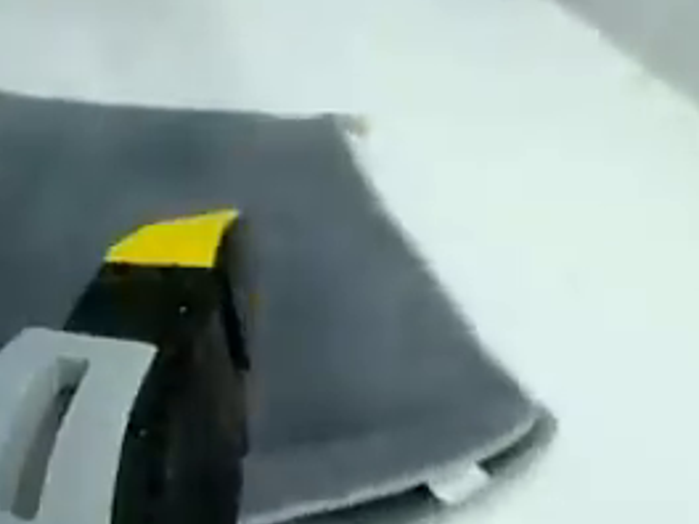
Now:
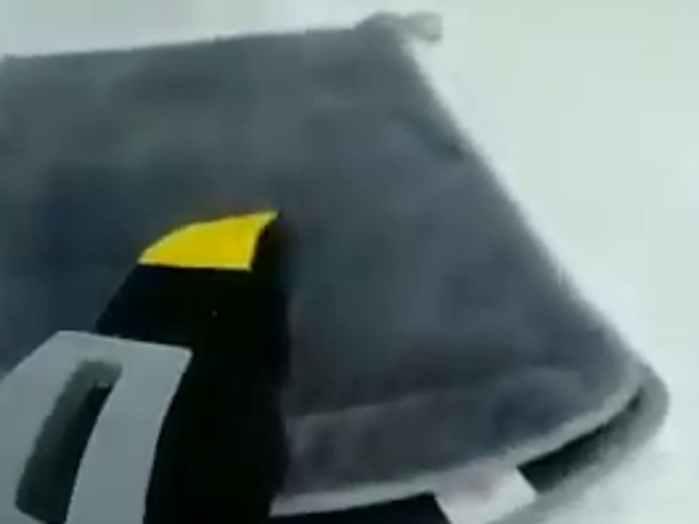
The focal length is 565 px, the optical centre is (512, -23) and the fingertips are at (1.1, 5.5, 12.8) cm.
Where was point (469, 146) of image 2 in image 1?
[399, 228]
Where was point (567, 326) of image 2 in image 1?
[479, 377]
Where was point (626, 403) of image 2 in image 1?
[525, 431]
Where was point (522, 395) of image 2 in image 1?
[443, 424]
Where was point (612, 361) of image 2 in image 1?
[513, 403]
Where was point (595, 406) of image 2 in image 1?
[502, 434]
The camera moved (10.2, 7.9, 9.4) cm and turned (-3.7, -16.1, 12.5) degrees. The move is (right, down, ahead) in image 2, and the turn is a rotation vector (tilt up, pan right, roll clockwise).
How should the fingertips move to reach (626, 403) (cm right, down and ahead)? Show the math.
Same point in image 1: (525, 431)
Lens distortion: too large to triangulate
Depth by eye ≈ 16.2 cm
Right of the camera ≈ 4.2 cm
Down from the camera ≈ 15.8 cm
Offset = (right, down, depth) − fingertips = (4.2, 15.8, 16.2) − (1.1, 5.5, 12.8) = (3.1, 10.3, 3.4) cm
If I closed now, would that point be between the fingertips? no
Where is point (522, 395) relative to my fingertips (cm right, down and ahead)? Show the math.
Same point in image 1: (443, 424)
Lens distortion: too large to triangulate
Depth by eye ≈ 16.6 cm
Right of the camera ≈ 0.4 cm
Down from the camera ≈ 15.4 cm
Offset = (right, down, depth) − fingertips = (0.4, 15.4, 16.6) − (1.1, 5.5, 12.8) = (-0.7, 9.9, 3.8) cm
If I closed now, would that point be between the fingertips? no
